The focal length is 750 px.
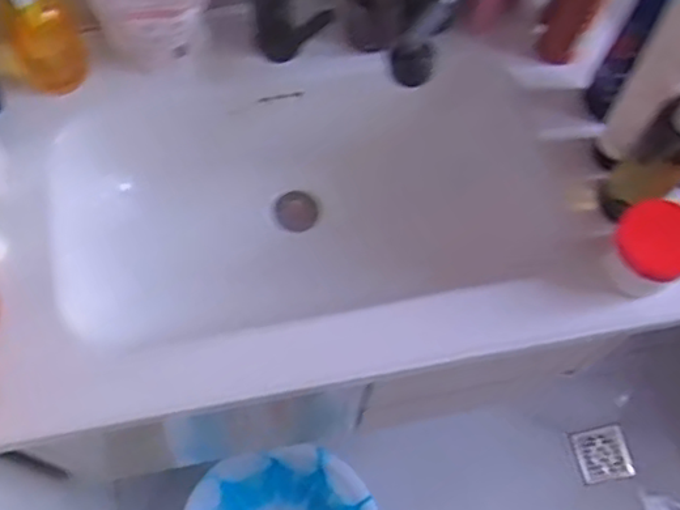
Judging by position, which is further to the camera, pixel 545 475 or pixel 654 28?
pixel 545 475

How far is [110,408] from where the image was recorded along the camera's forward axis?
2.370ft

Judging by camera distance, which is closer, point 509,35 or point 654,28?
point 654,28

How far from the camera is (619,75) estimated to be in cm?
78.9

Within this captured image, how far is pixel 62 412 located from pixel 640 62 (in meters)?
0.656

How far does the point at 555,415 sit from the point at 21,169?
1.162 metres

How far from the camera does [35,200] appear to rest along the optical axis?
0.793 m

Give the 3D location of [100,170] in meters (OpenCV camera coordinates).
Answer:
(-0.274, -0.096, 0.848)

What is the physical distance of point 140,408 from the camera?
0.721 metres

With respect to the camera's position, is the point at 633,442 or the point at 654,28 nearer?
the point at 654,28

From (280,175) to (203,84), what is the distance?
5.60 inches

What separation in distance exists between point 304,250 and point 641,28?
1.446 ft

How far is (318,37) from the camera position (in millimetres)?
844

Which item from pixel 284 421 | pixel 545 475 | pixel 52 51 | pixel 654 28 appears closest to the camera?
pixel 654 28

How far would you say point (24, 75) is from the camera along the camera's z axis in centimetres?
82.5

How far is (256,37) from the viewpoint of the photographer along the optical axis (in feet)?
2.770

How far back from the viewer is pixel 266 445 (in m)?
1.349

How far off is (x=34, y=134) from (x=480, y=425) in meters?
0.995

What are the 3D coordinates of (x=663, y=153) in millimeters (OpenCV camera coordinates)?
(298, -94, 710)

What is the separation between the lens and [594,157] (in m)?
0.836

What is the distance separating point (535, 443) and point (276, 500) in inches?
20.60

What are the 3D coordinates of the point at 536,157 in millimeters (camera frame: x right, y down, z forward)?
(217, -108, 845)

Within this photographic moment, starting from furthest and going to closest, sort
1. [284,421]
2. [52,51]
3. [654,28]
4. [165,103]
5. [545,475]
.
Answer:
[545,475]
[284,421]
[165,103]
[52,51]
[654,28]
